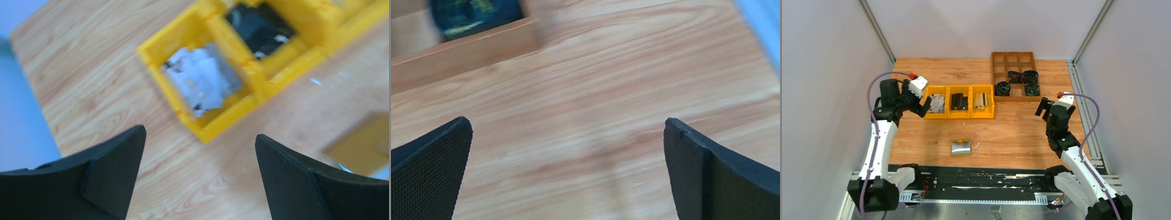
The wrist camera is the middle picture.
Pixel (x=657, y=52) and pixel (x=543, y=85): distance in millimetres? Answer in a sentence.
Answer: The actual distance between pixel (x=657, y=52) and pixel (x=543, y=85) is close to 117mm.
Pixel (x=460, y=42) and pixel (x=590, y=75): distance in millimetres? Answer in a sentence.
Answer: The actual distance between pixel (x=460, y=42) and pixel (x=590, y=75) is close to 123mm.
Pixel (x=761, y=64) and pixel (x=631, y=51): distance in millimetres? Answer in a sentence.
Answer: The actual distance between pixel (x=761, y=64) and pixel (x=631, y=51) is close to 126mm.
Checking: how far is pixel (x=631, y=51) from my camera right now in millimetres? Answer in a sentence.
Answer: The distance between the lens and pixel (x=631, y=51) is 339mm.
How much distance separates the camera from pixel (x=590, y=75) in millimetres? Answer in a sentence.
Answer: The distance between the lens and pixel (x=590, y=75) is 331mm.
